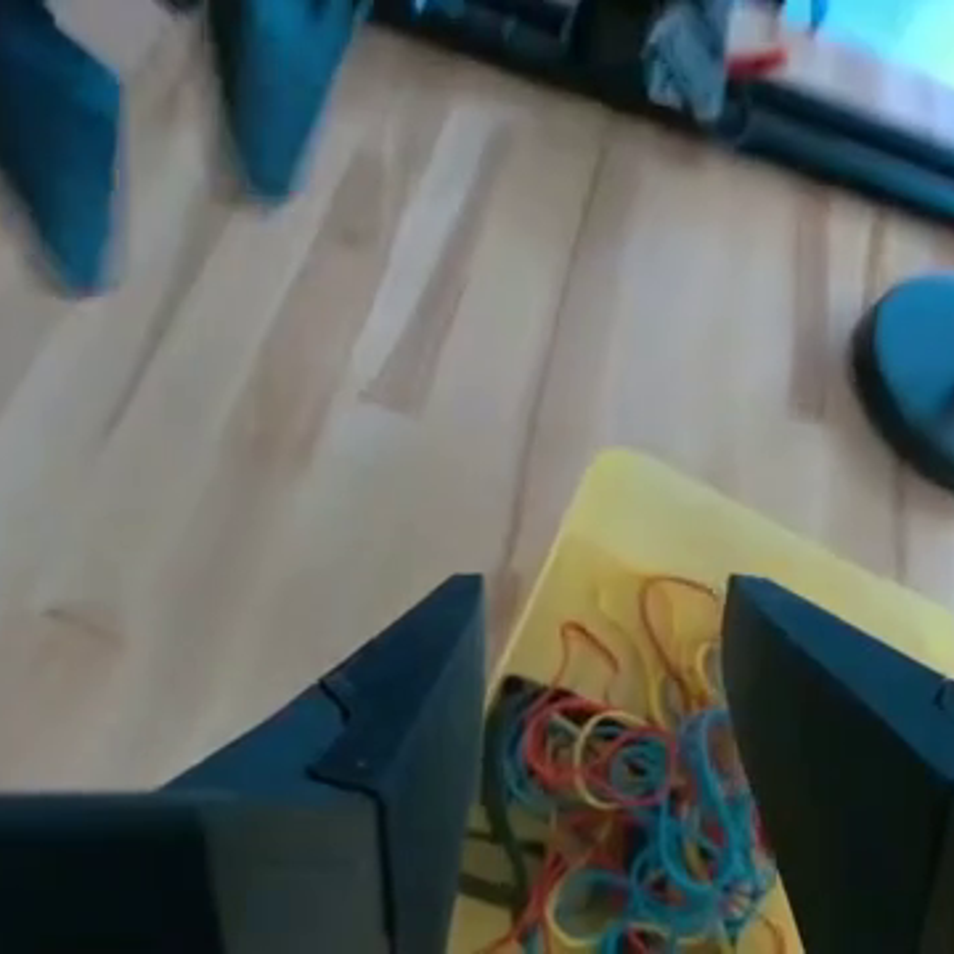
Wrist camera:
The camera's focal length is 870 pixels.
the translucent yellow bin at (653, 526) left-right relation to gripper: Right.
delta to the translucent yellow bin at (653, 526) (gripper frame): Right by 42 mm / down by 110 mm / forward by 273 mm.
